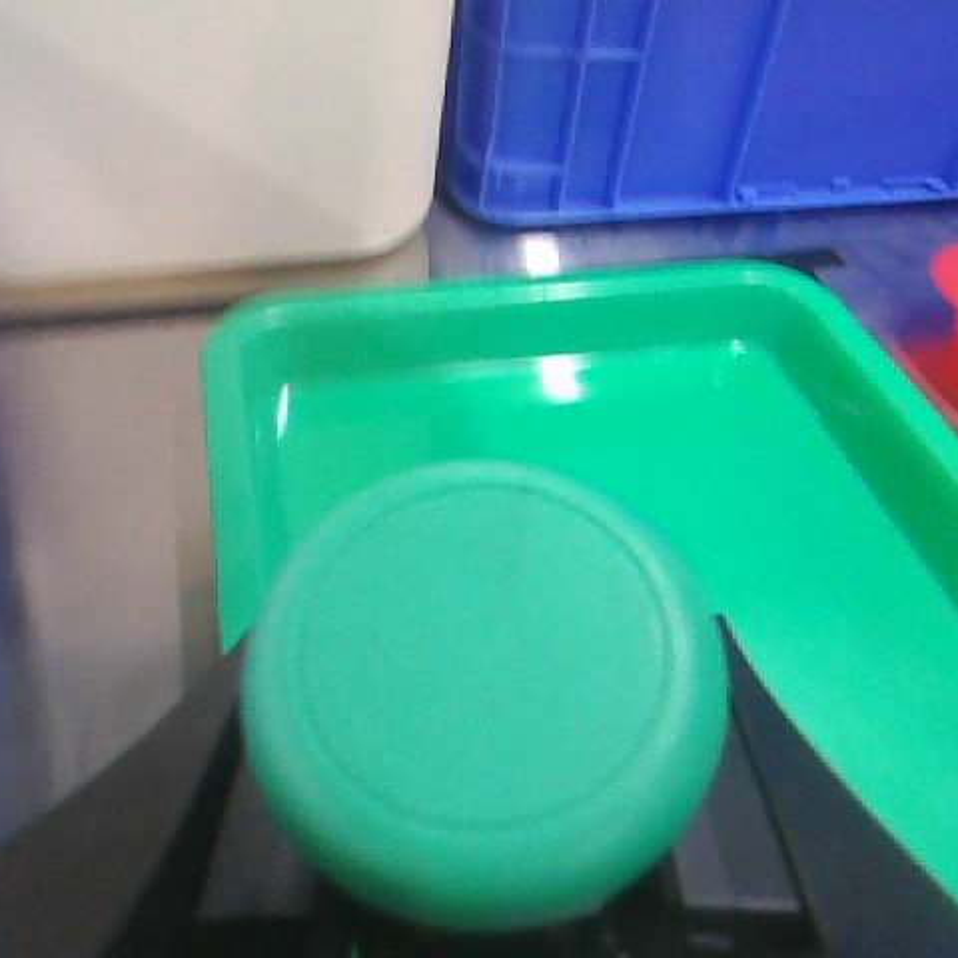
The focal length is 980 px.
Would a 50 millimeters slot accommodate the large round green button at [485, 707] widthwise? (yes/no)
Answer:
yes
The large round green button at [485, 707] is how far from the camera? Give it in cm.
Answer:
about 7.3 centimeters
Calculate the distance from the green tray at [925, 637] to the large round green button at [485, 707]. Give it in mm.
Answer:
about 295 millimeters
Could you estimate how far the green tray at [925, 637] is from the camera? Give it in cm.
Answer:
about 32.6 centimeters
